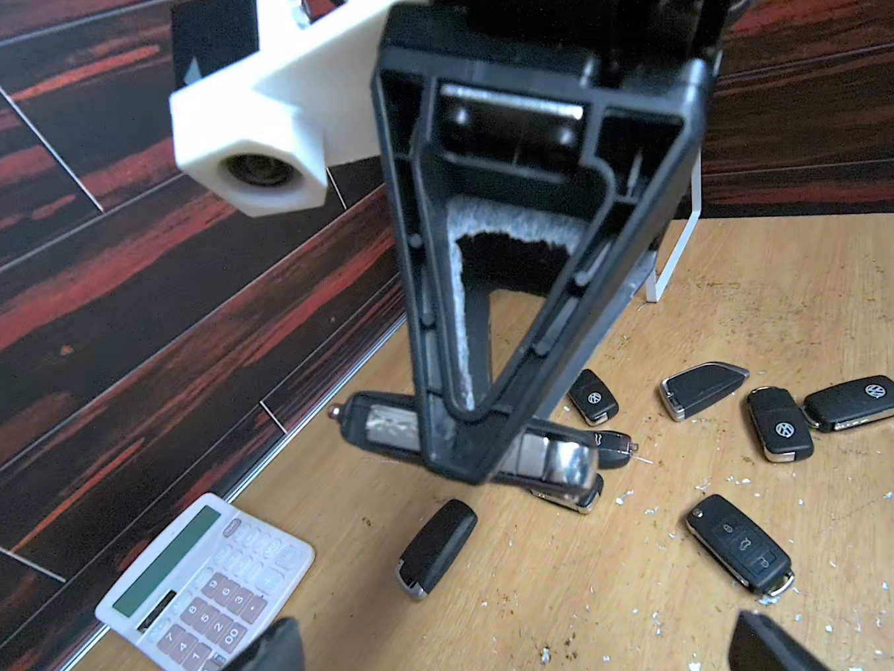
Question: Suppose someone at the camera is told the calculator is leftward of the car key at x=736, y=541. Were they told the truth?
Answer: yes

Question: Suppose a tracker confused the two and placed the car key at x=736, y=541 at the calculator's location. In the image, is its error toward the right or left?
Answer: left

